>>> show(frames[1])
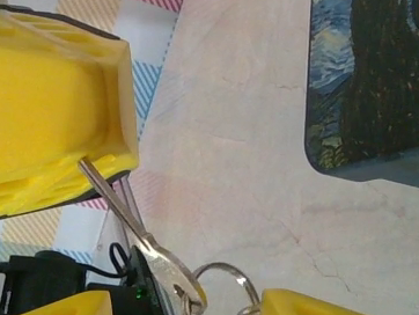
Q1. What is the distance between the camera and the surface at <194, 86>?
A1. 50.8 centimetres

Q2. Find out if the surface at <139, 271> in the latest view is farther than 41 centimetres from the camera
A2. yep

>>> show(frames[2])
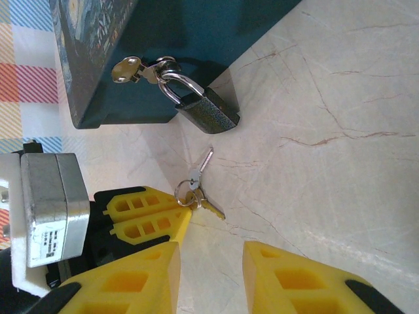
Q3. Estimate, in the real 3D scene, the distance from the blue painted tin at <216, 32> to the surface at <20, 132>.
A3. 67.9 centimetres

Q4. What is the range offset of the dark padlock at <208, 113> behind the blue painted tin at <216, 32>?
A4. 2.4 centimetres

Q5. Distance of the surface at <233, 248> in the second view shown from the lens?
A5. 17.6 centimetres

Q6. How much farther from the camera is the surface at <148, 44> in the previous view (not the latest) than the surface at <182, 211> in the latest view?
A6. 48.6 centimetres

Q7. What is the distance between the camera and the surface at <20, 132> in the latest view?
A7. 62.6 centimetres

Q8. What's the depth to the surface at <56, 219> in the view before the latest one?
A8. 74.9 centimetres

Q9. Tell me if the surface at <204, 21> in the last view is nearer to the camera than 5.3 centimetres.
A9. nope

